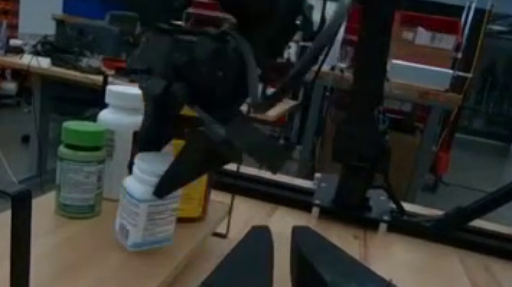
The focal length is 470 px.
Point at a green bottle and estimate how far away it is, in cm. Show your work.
Pixel: (81, 169)
Edges: (77, 218), (84, 122)
Size in pixels = √((84 - 77)² + (218 - 122)²) = 96 px
Actual size ≈ 10.1 cm
Depth = focal length × actual size / size in pixels = 470 × 10.1 / 96 = 49.4 cm
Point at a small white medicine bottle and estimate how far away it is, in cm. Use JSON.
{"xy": [146, 208], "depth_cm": 43.0}
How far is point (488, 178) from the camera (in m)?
3.763
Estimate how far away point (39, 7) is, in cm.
468.1
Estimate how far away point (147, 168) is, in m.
0.423
